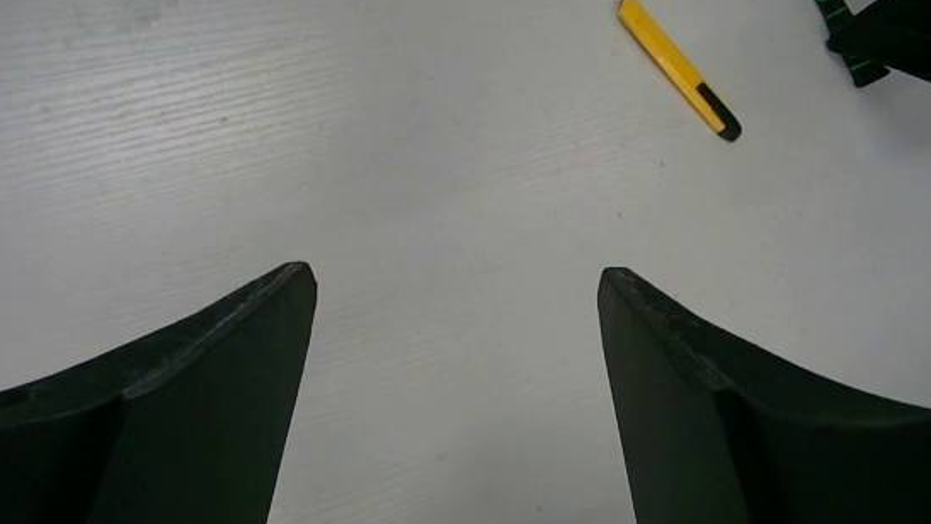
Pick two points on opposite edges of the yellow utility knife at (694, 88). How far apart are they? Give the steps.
Physical size: about 10.0 cm
Endpoints: (622, 3), (736, 137)
Size in pixels = sqrt((736 - 622)^2 + (137 - 3)^2) = 176 px
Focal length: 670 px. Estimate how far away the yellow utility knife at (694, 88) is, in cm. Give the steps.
Depth = focal length * physical size / size in pixels = 670 * 10.0 / 176 = 38.1 cm
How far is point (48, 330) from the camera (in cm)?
28.8
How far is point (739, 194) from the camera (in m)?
0.378
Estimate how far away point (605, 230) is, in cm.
35.6
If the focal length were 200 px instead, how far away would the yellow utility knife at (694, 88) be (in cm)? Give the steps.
Depth = focal length * physical size / size in pixels = 200 * 10.0 / 176 = 11.4 cm
